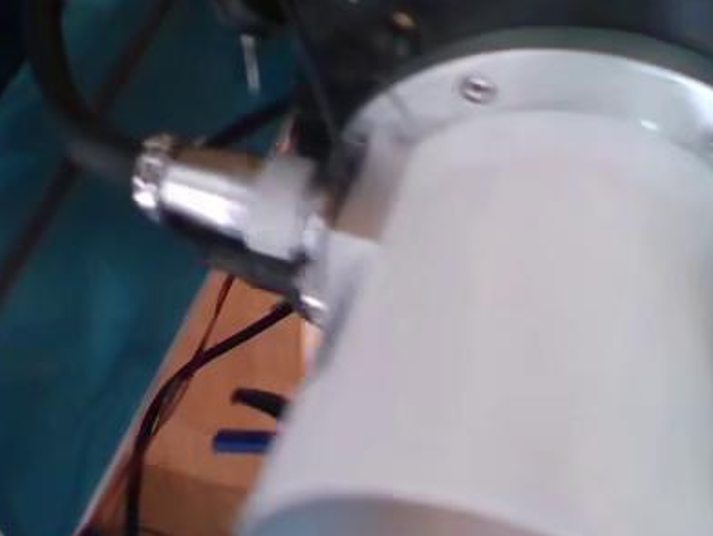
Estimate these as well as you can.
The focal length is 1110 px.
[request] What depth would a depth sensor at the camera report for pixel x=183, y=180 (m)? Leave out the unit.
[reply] 0.269
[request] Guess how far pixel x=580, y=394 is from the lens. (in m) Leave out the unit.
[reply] 0.201
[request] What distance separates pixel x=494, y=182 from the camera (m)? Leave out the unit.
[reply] 0.236
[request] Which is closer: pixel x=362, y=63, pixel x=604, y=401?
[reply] pixel x=604, y=401
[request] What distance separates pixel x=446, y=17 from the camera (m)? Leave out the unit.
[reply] 0.240
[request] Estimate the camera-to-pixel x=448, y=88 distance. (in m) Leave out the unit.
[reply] 0.257
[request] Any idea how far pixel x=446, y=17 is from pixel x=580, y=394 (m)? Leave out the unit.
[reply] 0.087
